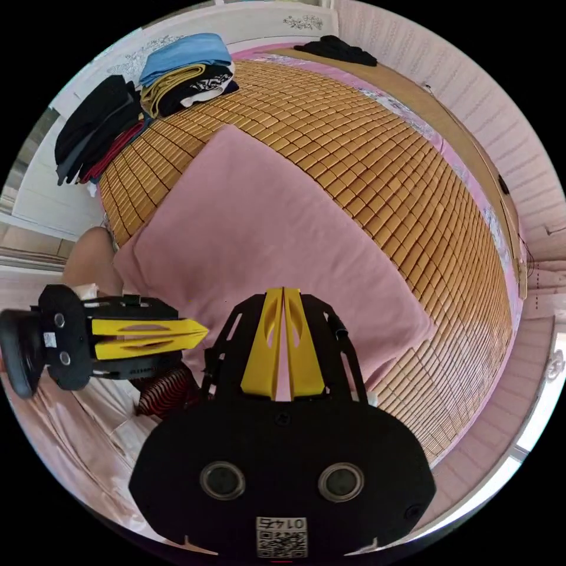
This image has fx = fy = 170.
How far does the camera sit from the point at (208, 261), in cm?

21.1 cm

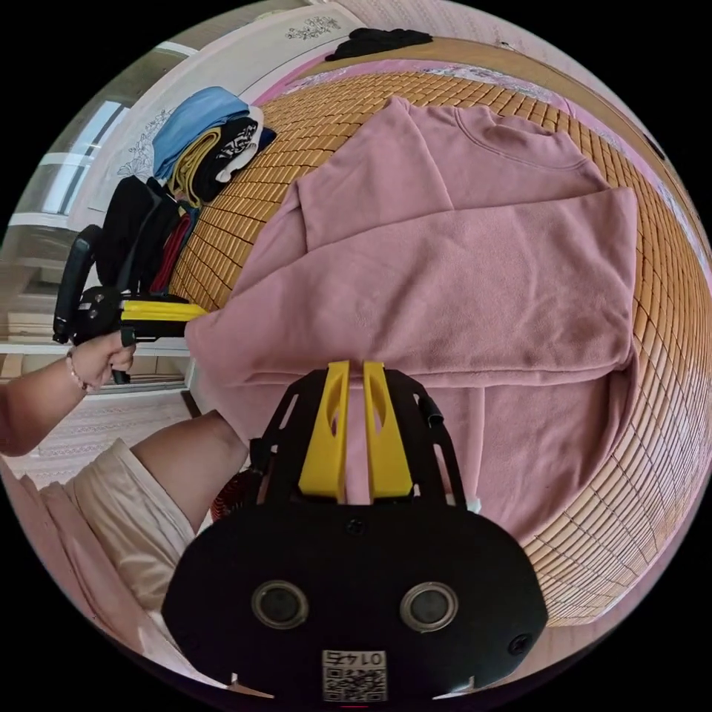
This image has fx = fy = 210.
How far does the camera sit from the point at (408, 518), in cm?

4.5 cm

